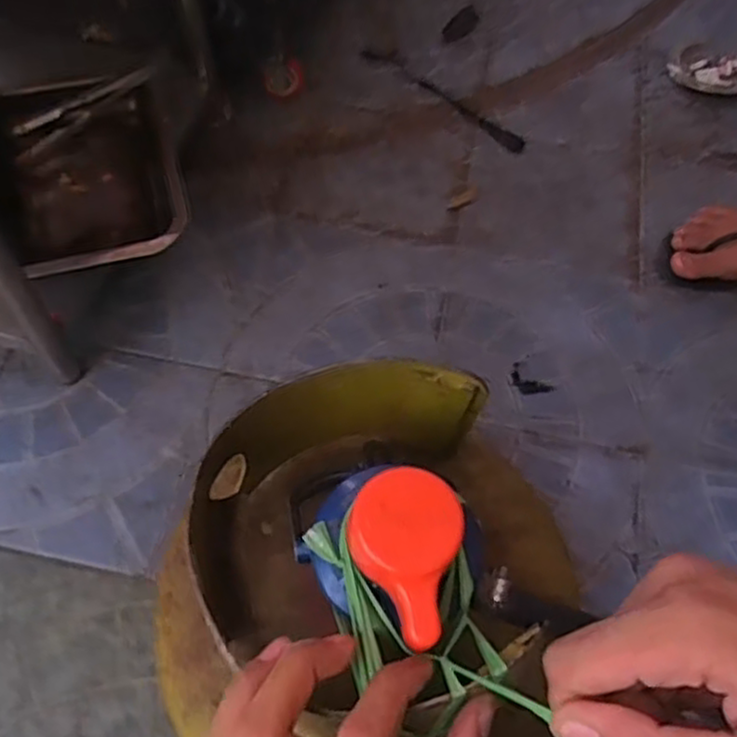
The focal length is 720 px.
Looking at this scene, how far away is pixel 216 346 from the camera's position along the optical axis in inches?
27.15

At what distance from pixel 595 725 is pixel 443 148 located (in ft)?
2.370

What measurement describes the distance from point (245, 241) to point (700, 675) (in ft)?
2.048

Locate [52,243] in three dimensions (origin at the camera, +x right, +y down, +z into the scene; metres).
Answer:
(-0.290, -0.115, 0.663)

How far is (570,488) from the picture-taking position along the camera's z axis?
0.634m

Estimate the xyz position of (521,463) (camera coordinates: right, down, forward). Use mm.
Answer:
(136, 85, 642)

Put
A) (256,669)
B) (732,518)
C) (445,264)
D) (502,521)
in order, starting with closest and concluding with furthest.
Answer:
(256,669) → (502,521) → (732,518) → (445,264)

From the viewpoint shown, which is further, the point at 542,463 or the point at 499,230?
the point at 499,230

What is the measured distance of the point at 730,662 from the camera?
207mm

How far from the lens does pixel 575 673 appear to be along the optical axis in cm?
23.3

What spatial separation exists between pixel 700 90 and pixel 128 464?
2.563ft

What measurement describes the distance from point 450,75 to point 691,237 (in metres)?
0.356

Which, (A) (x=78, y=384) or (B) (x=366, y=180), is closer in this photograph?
(A) (x=78, y=384)

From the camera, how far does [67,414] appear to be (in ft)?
2.116

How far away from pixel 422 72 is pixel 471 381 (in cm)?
64.2

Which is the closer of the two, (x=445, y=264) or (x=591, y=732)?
(x=591, y=732)

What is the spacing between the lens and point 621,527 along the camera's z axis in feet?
2.024

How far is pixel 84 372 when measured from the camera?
0.669m

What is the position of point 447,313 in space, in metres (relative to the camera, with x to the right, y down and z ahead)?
(0.078, -0.055, 0.714)

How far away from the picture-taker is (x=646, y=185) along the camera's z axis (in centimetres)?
82.0

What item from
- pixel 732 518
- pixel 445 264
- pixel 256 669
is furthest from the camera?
pixel 445 264

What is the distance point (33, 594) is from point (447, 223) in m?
0.530

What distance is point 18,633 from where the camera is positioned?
55.6 centimetres
